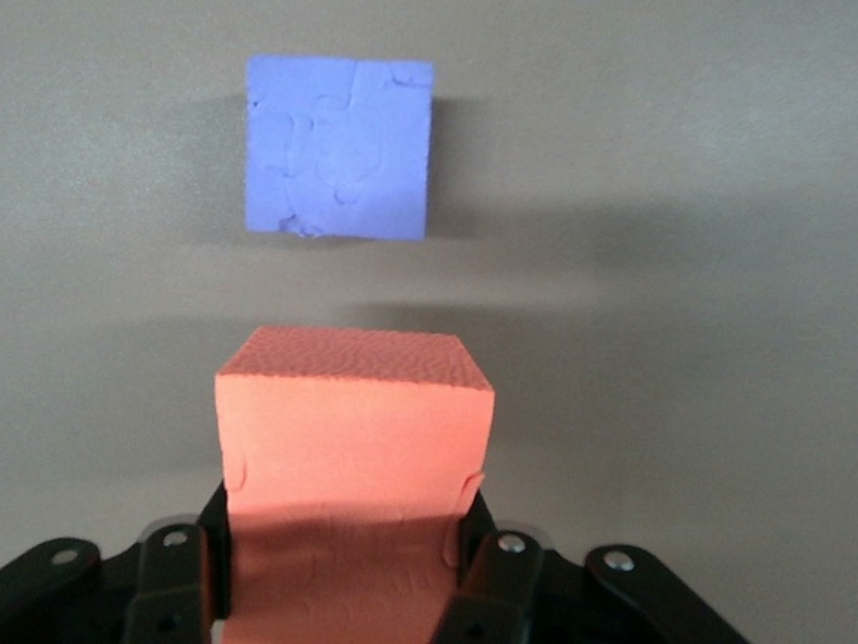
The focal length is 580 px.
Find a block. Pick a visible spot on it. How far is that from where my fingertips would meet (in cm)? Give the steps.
Where the fingertips would meet: pixel (352, 511), depth ≈ 16.4 cm
Block: pixel (340, 125), depth ≈ 19.2 cm
Ahead = object depth - fingertip depth = 19.2 - 16.4 = 2.8 cm
Right of the fingertips ≈ -0.6 cm
Down from the fingertips ≈ -11.8 cm
Total distance = √(ahead² + right² + down²) = √(2.8² + (-0.6)² + (-11.8)²) = 12.1 cm
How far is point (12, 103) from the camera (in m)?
0.247
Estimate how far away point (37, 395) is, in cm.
26.9
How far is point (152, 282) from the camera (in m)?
0.260
